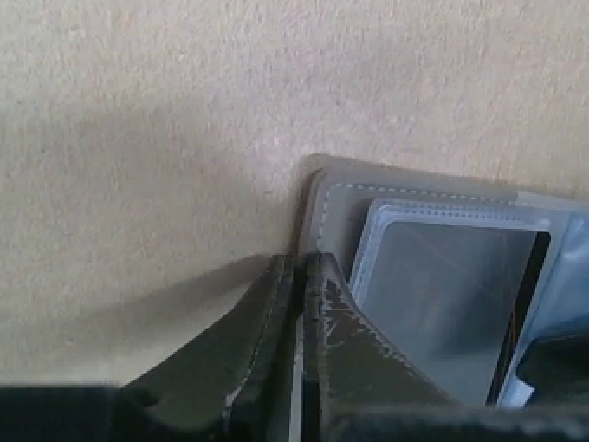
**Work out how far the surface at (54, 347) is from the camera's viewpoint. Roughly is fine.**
About 0.15 meters.

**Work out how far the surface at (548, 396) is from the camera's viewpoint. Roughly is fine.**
About 0.17 meters.

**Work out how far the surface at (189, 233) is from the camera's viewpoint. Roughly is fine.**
About 0.15 meters.

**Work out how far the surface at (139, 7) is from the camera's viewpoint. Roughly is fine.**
About 0.12 meters.

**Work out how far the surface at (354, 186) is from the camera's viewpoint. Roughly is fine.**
About 0.15 meters.

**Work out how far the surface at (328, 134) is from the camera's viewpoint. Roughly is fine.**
About 0.15 meters.

